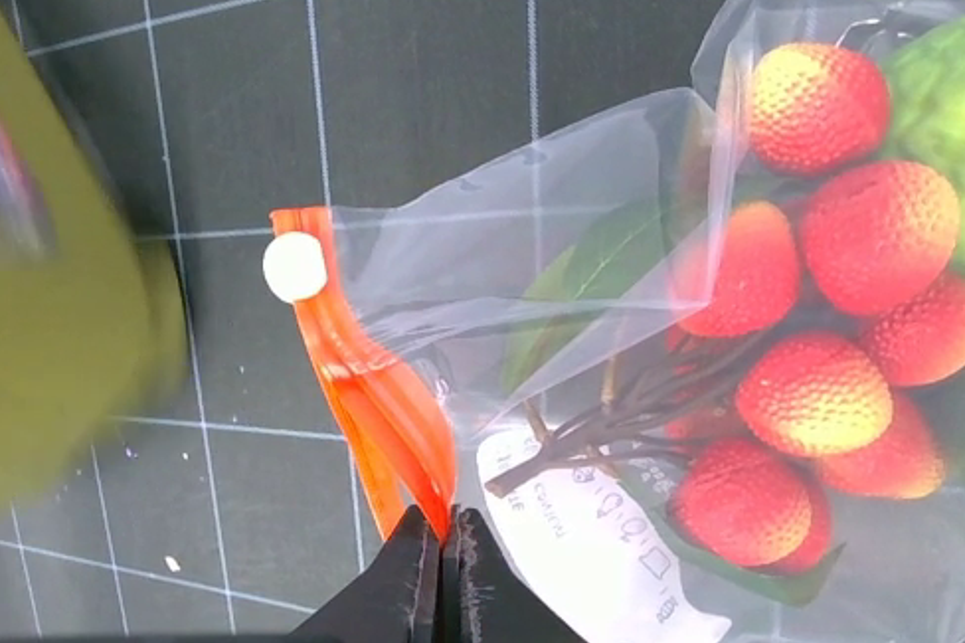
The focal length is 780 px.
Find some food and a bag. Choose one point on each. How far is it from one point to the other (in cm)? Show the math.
Food: pixel (817, 93), depth: about 26.8 cm
Bag: pixel (738, 341), depth: about 29.5 cm
Gap across the image: about 8.6 cm
Depth gap = 29.5 - 26.8 = 2.7 cm
Distance = sqrt(gap across the image^2 + depth gap^2) = sqrt(8.6^2 + 2.7^2) = 9.0 cm
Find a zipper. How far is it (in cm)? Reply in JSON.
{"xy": [396, 428], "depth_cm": 13.2}
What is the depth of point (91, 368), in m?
0.390
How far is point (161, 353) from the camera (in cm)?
43.4
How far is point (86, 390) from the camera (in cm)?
38.9
